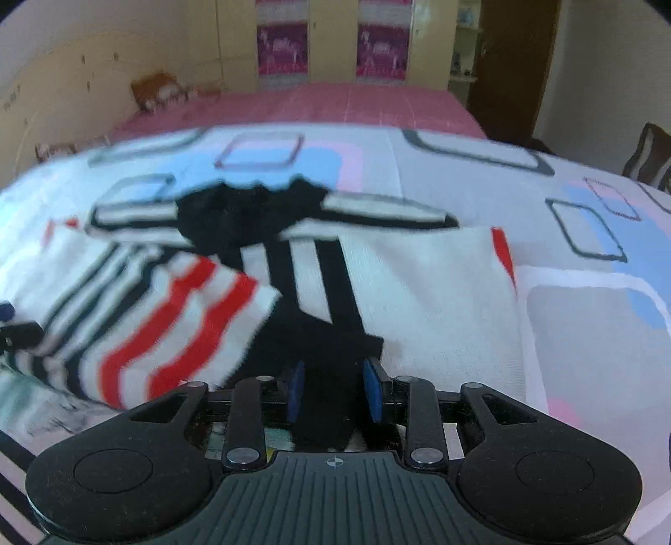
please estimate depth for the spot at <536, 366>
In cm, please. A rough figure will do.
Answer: 18 centimetres
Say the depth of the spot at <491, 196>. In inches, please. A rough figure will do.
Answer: 13 inches
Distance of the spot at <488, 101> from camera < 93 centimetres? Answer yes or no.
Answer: no
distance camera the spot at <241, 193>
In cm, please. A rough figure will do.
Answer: 32 centimetres
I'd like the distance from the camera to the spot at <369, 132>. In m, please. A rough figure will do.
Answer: 0.46 metres
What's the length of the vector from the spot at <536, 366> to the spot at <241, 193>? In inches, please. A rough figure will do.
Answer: 13 inches
